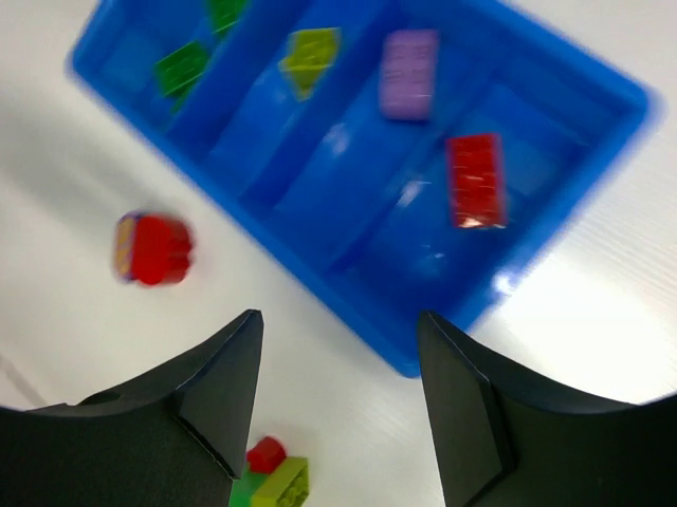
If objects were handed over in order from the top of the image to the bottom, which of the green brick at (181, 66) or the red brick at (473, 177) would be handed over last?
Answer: the red brick
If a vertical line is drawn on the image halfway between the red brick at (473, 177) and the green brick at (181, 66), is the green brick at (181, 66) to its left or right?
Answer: left
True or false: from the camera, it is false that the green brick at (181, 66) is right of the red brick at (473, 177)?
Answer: true
